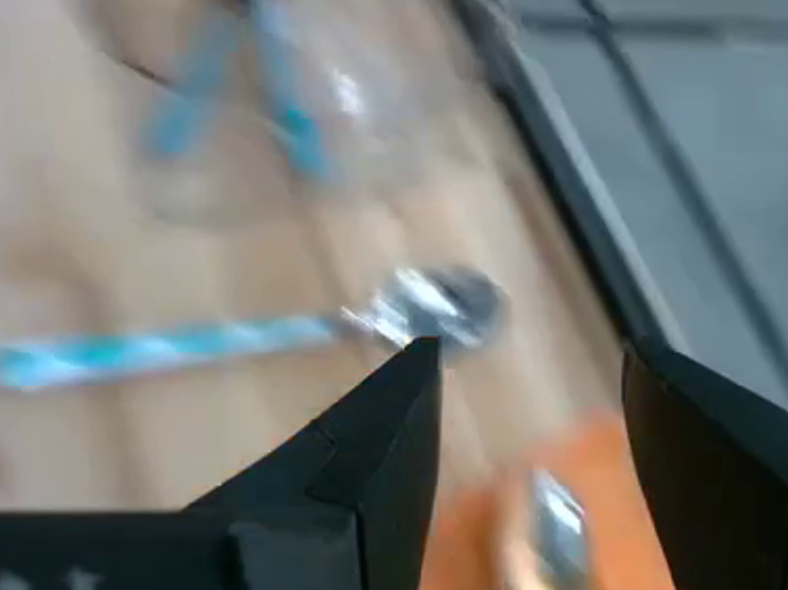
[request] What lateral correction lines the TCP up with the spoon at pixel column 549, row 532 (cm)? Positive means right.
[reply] +1.6
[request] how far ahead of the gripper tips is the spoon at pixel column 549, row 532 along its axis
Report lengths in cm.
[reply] 12.1
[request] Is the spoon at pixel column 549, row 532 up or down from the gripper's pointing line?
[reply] down
